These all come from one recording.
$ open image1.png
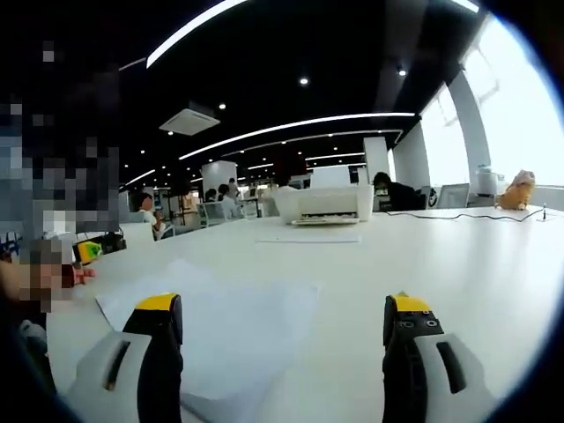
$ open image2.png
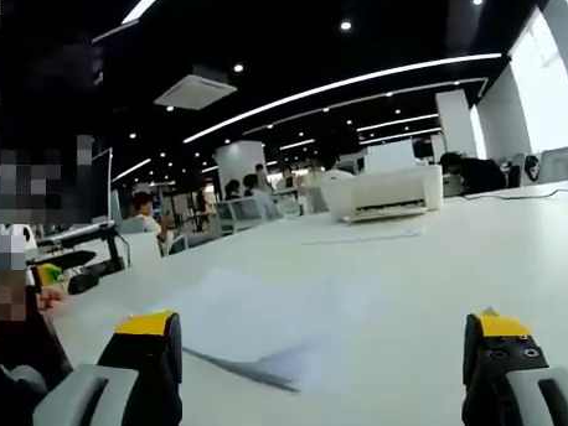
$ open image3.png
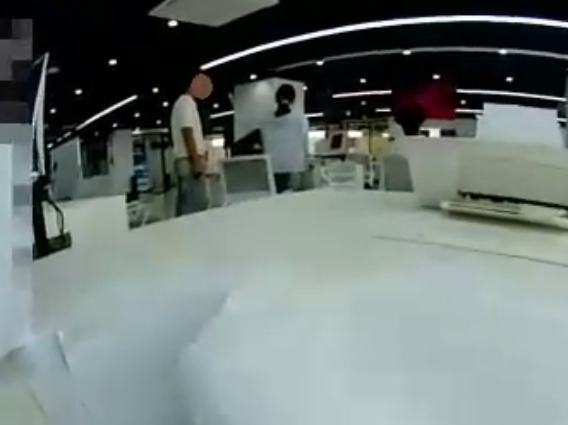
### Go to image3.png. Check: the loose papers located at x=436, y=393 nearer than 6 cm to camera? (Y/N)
N.

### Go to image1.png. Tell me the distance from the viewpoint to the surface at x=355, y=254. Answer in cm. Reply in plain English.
Its depth is about 34.5 cm.

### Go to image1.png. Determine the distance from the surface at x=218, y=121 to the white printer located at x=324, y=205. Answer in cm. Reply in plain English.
Best guess: 321.1 cm.

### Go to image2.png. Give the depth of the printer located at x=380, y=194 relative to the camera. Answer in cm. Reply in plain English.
It's roughly 83.4 cm from the lens.

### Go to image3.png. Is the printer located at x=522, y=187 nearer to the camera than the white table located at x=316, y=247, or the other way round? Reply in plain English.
The white table sits closer.

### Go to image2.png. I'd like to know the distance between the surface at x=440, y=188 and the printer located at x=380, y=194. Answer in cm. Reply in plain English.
About 20.4 cm, straight-line.

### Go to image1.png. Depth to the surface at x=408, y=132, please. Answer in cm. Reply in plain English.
Around 399.7 cm.

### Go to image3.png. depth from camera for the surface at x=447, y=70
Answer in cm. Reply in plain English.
525.4 cm or so.

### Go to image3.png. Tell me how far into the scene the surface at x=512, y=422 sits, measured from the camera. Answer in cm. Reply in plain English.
About 10.3 cm.

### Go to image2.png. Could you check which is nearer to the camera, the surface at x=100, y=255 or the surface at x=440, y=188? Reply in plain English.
The surface at x=440, y=188 sits closer.

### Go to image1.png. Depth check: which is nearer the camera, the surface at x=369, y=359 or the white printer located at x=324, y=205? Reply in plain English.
The surface at x=369, y=359.

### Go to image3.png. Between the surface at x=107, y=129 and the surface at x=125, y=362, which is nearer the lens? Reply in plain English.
I'd say the surface at x=125, y=362.

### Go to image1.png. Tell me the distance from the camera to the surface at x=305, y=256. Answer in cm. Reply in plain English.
It's about 37.7 cm away.

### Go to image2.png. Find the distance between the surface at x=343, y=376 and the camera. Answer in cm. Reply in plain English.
Its depth is about 15.8 cm.

